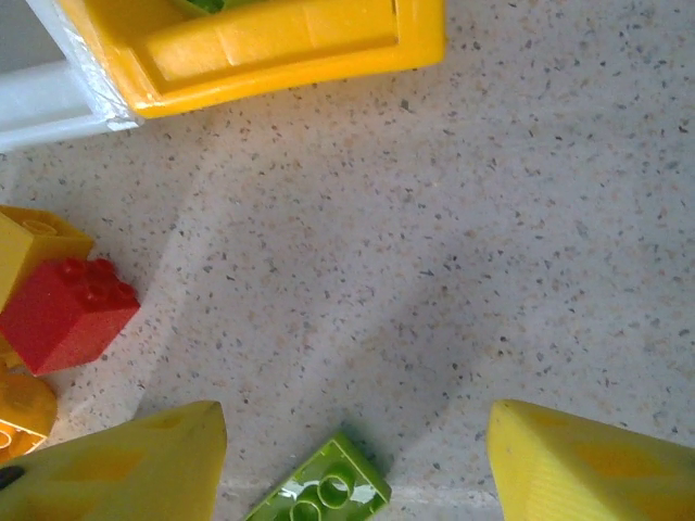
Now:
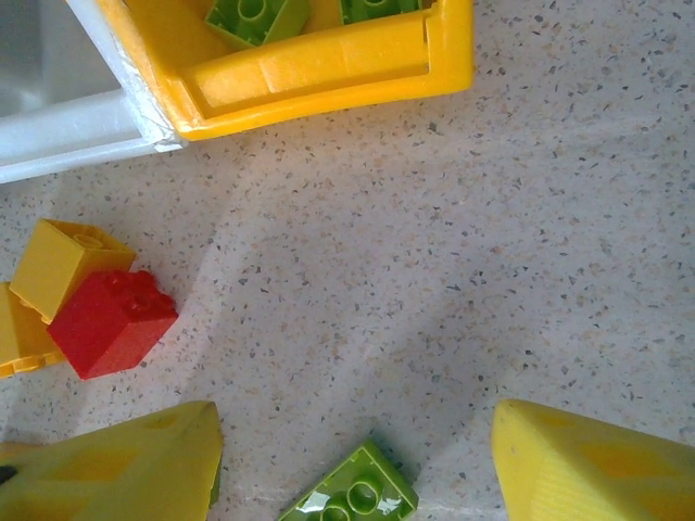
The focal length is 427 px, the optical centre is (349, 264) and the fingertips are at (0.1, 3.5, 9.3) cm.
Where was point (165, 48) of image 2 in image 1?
[111, 14]
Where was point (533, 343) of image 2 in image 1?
[508, 330]
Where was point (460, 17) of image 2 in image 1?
out of view
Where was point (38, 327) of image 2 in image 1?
out of view
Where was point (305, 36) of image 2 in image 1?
[265, 3]
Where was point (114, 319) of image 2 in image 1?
[69, 311]
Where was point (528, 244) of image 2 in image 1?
[503, 227]
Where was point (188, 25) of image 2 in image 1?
out of view
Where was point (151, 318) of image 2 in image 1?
[110, 309]
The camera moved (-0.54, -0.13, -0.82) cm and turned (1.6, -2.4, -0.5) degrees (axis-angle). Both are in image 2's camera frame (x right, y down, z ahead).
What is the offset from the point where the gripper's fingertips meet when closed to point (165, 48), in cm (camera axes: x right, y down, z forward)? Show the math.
In image 1: (111, 14)
Lens distortion: small
With the camera's turn undone = (111, 14) rotated by (-1.6, 2.4, 0.5) degrees = (139, 33)
Parallax in x = 139 - 165 = -26 px
Pixels from centre = 139 - 349 = -210 px
Depth = (focal length · move right - pixels from centre · move ahead) / parallax = (427 · (-0.54) - (-210) · (-0.82)) / (-26) = (-230.58 - 172.2) / (-26) = -402.78 / (-26) = 15.5 cm
Right of the camera ≈ -6.8 cm
Down from the camera ≈ -8.0 cm
Offset = (right, down, depth) - fingertips = (-6.8, -8.0, 15.5) - (0.1, 3.5, 9.3) = (-6.9, -11.5, 6.2) cm
If I closed now, would that point be between the fingertips? no
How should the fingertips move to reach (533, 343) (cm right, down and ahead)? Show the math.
In image 1: (508, 330)
Lens distortion: small
With the camera's turn undone = (508, 330) rotated by (-1.6, 2.4, 0.5) degrees = (529, 345)
Parallax in x = 529 - 533 = -4 px, too small to triangulate
Depth ≈ 16.6 cm
Right of the camera = (x - centre x) · depth / focal length = (533 - 349) · 16.6 / 427 = 7.2 cm
Down from the camera = (y - centre y) · depth / focal length = (343 - 264) · 16.6 / 427 = 3.1 cm
Offset = (right, down, depth) - fingertips = (7.2, 3.1, 16.6) - (0.1, 3.5, 9.3) = (7.1, -0.4, 7.3) cm
If I closed now, would that point be between the fingertips? no
